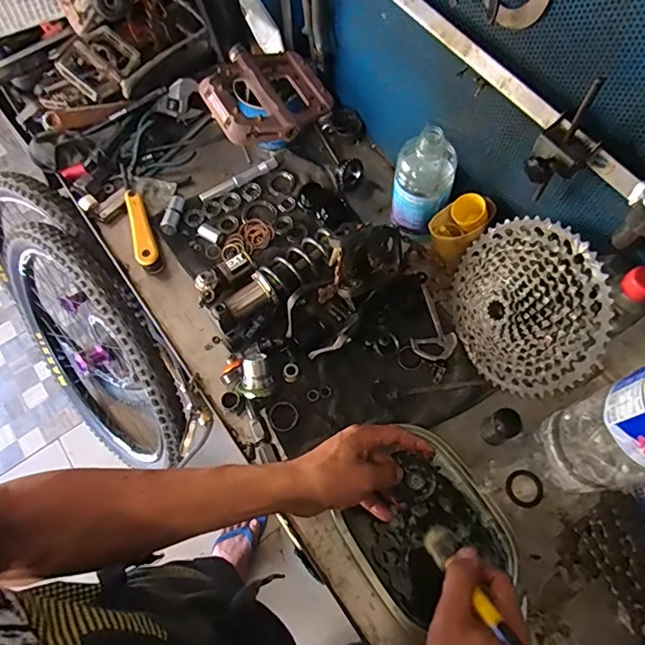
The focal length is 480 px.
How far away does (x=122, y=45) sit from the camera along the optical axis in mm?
740

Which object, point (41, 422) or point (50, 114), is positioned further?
point (41, 422)

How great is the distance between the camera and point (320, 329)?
61.7cm

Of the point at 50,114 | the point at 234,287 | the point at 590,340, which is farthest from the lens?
the point at 50,114

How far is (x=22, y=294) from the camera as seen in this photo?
125.0 centimetres

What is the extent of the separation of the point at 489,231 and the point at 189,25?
1.890 feet

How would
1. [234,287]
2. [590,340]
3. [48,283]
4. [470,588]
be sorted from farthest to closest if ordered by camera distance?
[48,283] → [234,287] → [590,340] → [470,588]

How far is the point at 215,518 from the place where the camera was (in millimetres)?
413

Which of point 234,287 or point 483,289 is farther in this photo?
point 234,287

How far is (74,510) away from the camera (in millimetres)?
372

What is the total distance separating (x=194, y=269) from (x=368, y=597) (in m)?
0.471

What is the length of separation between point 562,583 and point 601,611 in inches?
1.76

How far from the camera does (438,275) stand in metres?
0.651

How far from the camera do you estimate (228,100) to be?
1.473ft

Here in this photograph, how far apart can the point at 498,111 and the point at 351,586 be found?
53.4 cm

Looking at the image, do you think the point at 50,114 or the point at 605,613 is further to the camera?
the point at 50,114

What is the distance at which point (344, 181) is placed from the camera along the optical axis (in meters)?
0.728

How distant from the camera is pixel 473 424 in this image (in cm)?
59.1

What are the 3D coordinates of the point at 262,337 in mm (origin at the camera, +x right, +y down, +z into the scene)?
(-78, 20, 625)

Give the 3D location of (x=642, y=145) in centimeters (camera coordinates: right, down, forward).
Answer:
(27.5, -15.3, 41.5)

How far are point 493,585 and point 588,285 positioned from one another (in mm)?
297

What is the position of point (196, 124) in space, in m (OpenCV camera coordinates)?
(-0.206, -0.325, 0.792)

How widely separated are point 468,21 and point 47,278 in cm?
125.7
